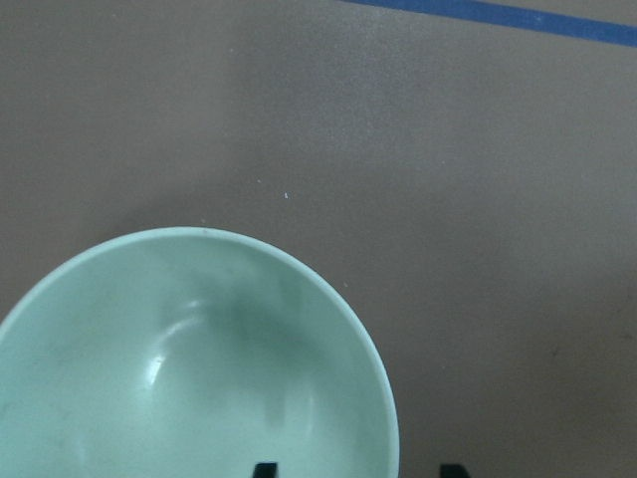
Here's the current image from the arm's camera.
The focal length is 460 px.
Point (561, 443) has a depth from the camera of 193 mm.
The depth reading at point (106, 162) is 205 mm.
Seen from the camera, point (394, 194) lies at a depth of 204 mm.
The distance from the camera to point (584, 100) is 209 mm.
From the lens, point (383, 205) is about 203 mm away.
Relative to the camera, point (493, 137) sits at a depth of 207 mm.
